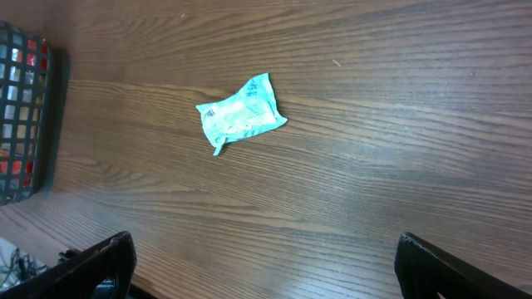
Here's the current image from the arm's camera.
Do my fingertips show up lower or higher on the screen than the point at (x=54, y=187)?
Lower
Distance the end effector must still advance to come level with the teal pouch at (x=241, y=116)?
27.2cm
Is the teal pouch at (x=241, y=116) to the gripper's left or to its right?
Left
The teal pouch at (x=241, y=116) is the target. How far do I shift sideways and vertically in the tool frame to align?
Left 3.1cm and down 4.0cm
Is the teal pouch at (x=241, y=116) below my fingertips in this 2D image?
No
